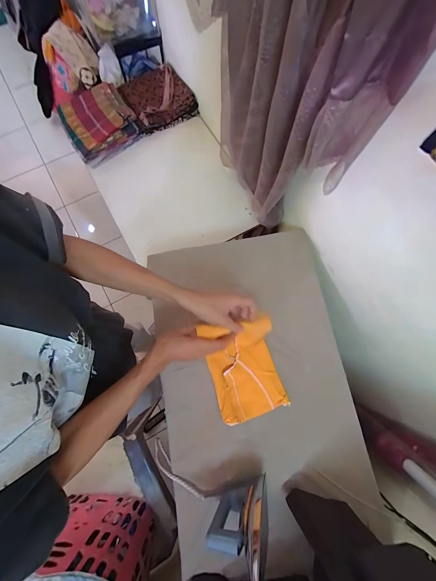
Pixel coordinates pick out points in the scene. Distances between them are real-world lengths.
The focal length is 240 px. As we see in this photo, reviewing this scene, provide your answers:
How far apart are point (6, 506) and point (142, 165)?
0.96m

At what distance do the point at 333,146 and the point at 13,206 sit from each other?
0.54m

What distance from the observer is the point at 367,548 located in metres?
0.37

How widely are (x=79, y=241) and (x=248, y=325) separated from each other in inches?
14.03

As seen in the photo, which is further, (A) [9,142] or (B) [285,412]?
(A) [9,142]

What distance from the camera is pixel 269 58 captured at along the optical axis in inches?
17.93

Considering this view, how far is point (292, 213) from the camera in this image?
0.74 meters

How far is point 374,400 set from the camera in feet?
2.68

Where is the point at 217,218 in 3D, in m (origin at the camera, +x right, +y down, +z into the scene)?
(-0.003, -0.273, 0.889)

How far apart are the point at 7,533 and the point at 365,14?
664 millimetres

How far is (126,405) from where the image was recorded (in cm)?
42.0

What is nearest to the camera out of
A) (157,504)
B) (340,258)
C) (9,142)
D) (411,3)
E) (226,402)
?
(411,3)

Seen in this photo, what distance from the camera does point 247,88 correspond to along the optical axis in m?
0.58

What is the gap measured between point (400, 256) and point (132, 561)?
98.8 cm

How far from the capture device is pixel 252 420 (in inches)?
23.67

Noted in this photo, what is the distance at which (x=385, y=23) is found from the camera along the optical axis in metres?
0.27

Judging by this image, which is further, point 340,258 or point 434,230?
point 340,258

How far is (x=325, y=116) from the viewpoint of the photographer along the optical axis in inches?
14.90

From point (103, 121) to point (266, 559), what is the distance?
138.7 centimetres

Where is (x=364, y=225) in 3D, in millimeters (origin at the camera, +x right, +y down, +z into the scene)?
(344, -154, 555)

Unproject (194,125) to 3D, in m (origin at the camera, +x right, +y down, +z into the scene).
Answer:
(-0.095, -0.672, 0.963)

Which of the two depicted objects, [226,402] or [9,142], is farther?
[9,142]

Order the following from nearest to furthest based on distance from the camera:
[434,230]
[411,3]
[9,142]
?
[411,3], [434,230], [9,142]
